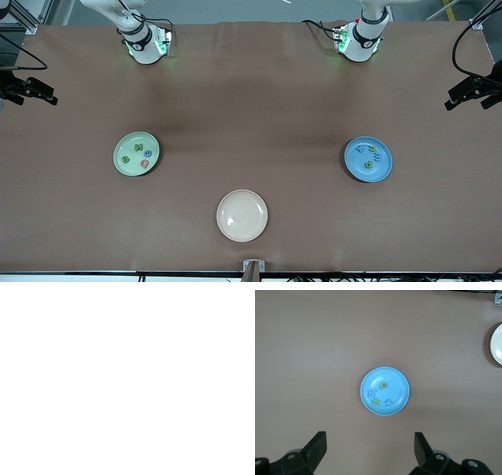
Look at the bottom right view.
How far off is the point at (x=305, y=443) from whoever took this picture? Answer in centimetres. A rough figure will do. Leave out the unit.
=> 64
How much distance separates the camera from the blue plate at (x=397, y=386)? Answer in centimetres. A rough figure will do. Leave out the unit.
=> 63
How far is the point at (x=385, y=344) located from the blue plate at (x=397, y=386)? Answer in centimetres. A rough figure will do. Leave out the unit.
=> 18
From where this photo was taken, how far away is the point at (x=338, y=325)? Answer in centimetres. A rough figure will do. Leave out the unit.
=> 61
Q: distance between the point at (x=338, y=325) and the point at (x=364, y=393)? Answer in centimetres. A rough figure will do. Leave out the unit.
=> 30
